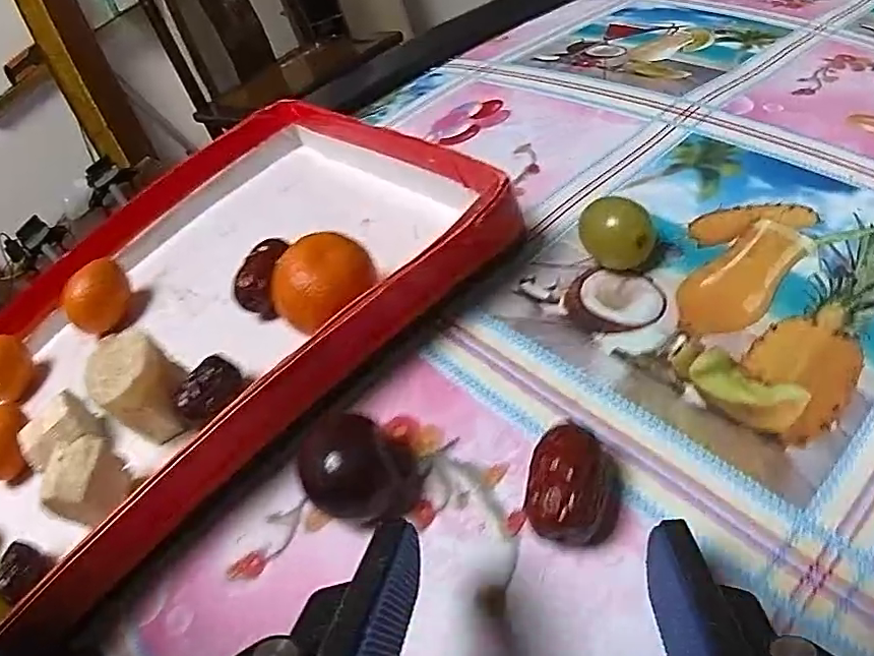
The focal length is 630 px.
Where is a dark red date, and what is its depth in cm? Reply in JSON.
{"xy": [250, 286], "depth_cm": 21.0}
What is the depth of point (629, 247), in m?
0.193
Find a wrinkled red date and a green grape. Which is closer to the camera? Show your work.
Wrinkled red date: at (572, 492), depth ≈ 13.8 cm
Green grape: at (617, 231), depth ≈ 19.2 cm
Compare the depths: 13.8 < 19.2
Answer: wrinkled red date
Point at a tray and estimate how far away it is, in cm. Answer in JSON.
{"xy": [431, 213], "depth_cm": 24.3}
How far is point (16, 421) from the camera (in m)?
0.196
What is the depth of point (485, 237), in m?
0.197
